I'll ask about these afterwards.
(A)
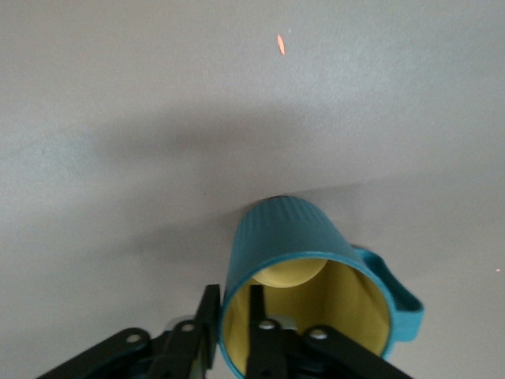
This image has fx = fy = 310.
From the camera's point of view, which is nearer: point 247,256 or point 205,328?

point 205,328

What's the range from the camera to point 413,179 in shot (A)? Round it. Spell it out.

twenty-one centimetres

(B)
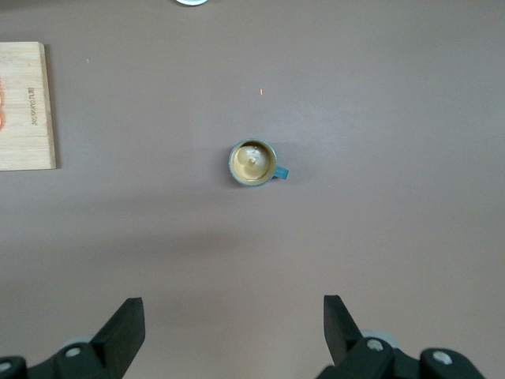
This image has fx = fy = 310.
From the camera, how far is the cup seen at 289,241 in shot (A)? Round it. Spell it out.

fifteen centimetres

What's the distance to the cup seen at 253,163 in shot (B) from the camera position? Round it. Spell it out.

sixty-one centimetres

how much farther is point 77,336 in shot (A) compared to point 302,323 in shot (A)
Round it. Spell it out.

five centimetres

